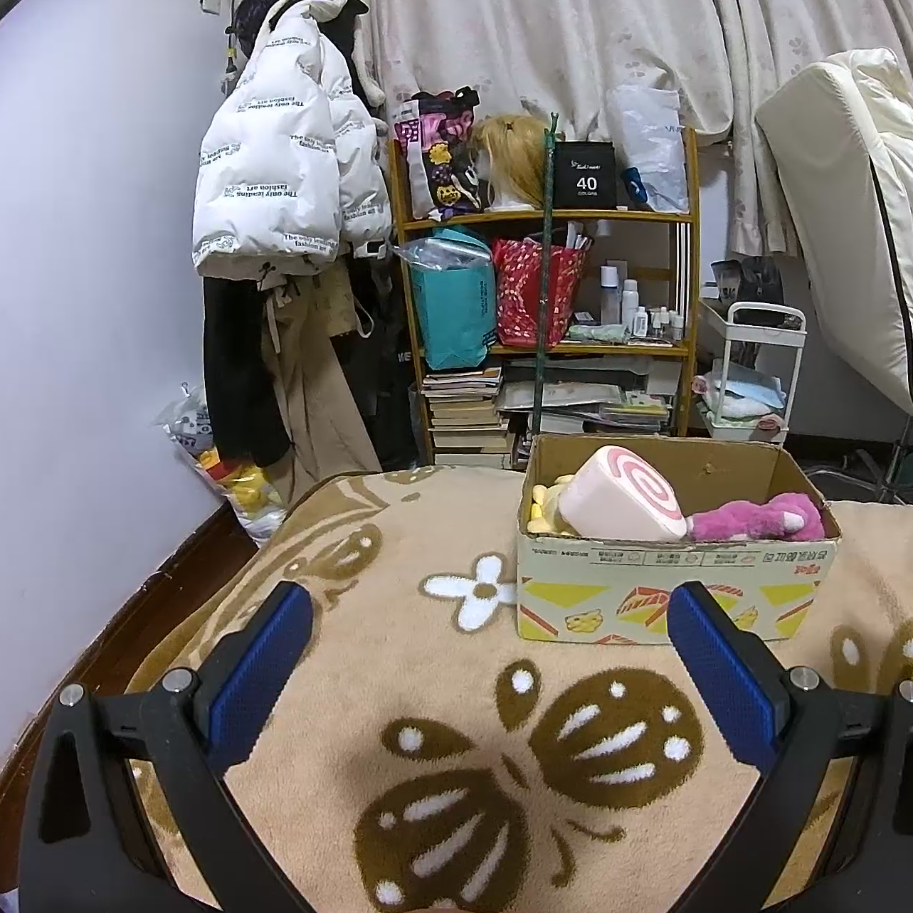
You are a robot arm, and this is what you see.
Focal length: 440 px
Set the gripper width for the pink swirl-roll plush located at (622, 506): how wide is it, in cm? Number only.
7.0

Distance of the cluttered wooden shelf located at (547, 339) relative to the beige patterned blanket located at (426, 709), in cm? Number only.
87.2

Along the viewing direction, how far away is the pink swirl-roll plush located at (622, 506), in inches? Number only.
10.2

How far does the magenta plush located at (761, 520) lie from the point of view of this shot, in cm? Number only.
27.6

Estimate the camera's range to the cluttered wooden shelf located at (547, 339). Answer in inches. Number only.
39.1

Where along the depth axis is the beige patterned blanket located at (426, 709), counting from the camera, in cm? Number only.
27.4

